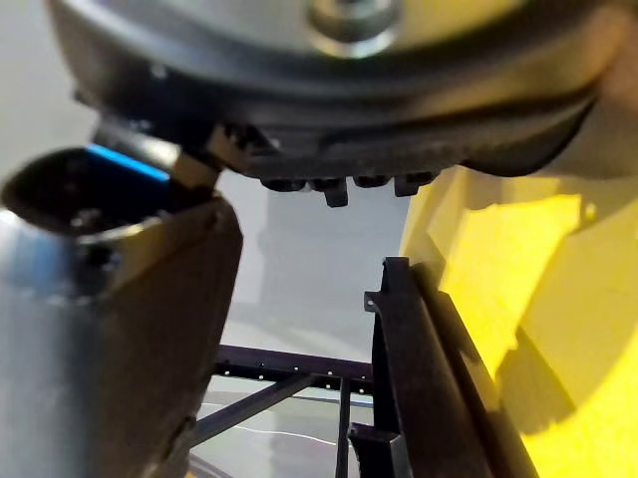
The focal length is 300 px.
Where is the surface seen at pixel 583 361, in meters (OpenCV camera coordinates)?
(0.061, 0.028, 0.072)

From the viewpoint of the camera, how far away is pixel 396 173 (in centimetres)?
7.6

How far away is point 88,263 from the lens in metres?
0.042

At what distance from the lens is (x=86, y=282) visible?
4.2 cm

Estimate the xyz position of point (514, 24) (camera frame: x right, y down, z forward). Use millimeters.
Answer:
(26, -31, 42)

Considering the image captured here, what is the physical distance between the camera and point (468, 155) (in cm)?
6.8

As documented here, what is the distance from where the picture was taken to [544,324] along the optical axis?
0.089 m

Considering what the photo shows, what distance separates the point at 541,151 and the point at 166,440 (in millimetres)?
117

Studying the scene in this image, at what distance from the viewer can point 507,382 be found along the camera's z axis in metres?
0.099

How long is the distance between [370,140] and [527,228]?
0.071 m

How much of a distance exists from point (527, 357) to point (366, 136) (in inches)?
3.37

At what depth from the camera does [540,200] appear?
93 millimetres

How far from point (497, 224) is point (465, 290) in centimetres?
3.4

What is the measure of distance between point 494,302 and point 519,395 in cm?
3.4

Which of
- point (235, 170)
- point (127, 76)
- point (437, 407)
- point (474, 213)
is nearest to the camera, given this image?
point (127, 76)

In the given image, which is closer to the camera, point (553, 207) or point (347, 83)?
point (347, 83)

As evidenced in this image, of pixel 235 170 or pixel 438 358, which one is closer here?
pixel 235 170

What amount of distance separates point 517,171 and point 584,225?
2.5cm

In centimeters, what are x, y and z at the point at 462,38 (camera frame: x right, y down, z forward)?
(1.9, -3.0, 4.3)

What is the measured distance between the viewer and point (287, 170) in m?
0.072

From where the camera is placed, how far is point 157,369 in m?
0.058

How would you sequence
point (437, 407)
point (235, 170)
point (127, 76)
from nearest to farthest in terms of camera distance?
point (127, 76) < point (235, 170) < point (437, 407)

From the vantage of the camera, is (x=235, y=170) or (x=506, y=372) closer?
(x=235, y=170)
